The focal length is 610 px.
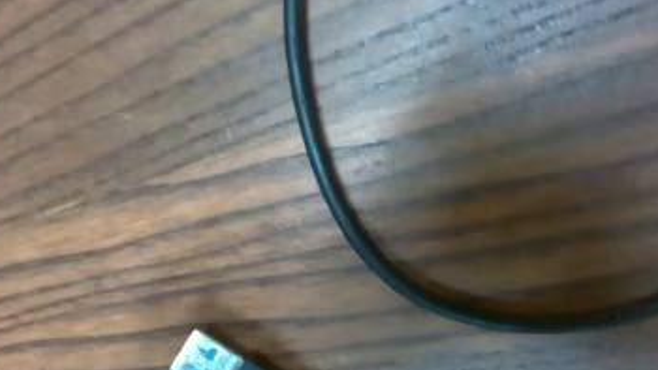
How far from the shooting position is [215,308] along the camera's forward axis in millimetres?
144

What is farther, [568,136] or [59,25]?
[59,25]

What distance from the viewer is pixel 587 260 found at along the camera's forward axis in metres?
0.124

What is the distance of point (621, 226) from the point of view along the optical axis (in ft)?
0.402

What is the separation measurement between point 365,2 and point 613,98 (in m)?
0.051

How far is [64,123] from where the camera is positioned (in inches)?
5.83

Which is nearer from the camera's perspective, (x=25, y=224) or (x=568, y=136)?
(x=568, y=136)

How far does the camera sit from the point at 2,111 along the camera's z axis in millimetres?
152

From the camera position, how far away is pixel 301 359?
14.0 cm

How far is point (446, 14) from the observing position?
0.126 m

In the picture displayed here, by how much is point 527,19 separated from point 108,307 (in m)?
0.117

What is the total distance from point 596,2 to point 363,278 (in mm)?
71

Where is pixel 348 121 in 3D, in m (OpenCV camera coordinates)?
(0.004, -0.014, 0.132)

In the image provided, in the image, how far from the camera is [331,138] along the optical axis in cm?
13.3

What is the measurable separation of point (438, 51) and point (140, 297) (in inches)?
3.58

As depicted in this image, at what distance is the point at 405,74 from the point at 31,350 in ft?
0.399

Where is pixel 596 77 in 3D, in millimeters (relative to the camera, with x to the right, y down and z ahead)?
(50, -20, 121)

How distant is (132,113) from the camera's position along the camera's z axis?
144 millimetres

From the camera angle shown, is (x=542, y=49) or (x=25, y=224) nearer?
(x=542, y=49)

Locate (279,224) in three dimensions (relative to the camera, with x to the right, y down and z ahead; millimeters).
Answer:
(-12, 9, 138)

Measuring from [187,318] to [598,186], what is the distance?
95 millimetres
